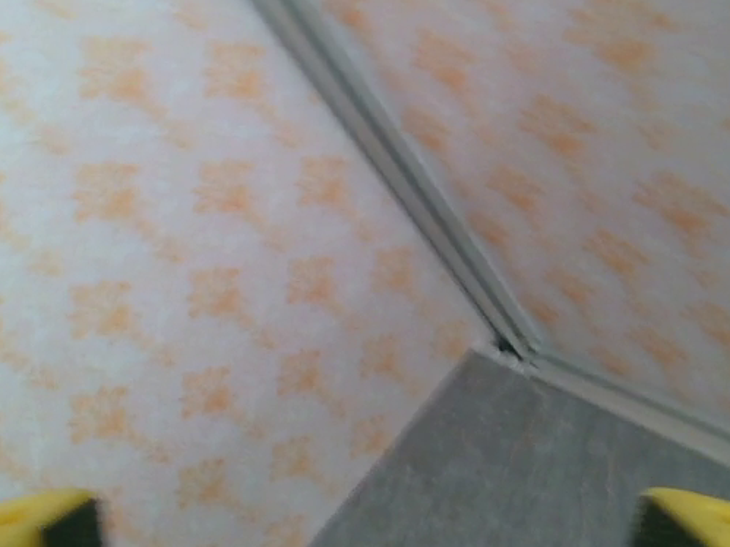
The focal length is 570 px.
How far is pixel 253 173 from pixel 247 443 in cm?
26.1

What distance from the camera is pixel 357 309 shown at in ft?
1.942

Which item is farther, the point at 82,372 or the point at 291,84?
the point at 291,84

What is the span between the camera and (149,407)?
499mm

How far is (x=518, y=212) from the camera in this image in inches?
19.50

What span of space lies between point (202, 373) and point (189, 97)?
0.784 feet

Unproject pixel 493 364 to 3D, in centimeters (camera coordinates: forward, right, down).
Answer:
(64.9, 14.7, 10.5)

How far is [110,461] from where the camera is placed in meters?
0.490

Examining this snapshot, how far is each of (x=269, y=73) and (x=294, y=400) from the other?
309 millimetres

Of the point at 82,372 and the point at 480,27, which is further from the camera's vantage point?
the point at 82,372

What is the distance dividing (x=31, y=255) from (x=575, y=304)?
474 millimetres

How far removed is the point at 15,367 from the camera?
437 mm

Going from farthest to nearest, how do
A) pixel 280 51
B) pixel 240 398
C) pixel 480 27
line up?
pixel 240 398 > pixel 280 51 > pixel 480 27

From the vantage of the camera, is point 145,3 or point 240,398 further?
point 240,398

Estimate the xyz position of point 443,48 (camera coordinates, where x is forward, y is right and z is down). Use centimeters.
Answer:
(39.6, 5.4, -15.3)

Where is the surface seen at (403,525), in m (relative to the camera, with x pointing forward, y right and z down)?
(0.569, 0.039, 0.257)

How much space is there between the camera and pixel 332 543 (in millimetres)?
601

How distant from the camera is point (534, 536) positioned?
48.6cm

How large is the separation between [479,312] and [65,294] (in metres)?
0.440

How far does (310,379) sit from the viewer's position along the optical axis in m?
0.579

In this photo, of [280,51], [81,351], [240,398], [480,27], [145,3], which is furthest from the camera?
[240,398]

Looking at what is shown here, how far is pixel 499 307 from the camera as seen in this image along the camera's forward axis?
65.6 cm

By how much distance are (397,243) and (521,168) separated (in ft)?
0.617
